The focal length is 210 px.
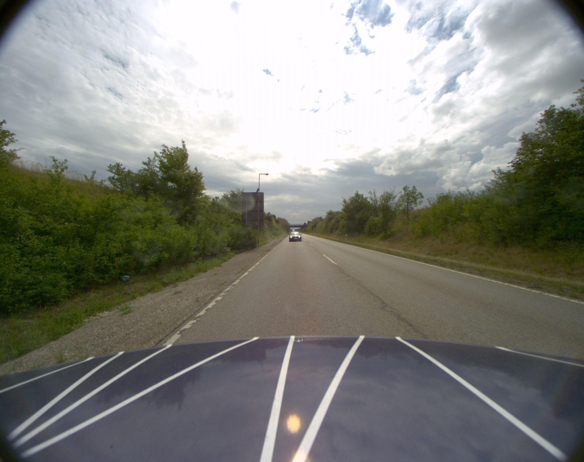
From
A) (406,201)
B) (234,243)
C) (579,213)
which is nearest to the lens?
(579,213)

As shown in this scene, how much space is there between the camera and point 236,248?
17796mm

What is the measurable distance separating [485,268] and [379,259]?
14.1 ft

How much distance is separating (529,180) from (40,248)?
58.3 feet

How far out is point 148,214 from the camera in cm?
958

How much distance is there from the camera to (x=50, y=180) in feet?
28.0

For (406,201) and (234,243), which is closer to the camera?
(234,243)

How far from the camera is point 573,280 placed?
6.52 meters

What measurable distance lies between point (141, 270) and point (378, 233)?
2412 cm

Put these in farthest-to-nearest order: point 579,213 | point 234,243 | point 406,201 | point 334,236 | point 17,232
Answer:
point 334,236 → point 406,201 → point 234,243 → point 579,213 → point 17,232

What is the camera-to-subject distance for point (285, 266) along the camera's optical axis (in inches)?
382

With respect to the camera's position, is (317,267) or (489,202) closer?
(317,267)

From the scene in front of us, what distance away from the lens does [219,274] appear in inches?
351

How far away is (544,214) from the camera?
28.1ft

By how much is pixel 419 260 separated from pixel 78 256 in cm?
1340

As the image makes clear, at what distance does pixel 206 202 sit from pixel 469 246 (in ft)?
64.9

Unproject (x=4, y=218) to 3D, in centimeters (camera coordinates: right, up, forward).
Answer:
(-647, 33, 460)

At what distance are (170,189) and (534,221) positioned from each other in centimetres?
2308

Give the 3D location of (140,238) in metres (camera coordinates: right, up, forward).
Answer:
(-6.09, -0.19, 8.19)

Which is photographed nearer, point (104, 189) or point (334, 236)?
point (104, 189)

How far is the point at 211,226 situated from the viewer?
1705 cm

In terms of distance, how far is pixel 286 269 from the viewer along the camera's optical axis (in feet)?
29.2

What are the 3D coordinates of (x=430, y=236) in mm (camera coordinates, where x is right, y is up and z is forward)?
(10828, -263, 16226)
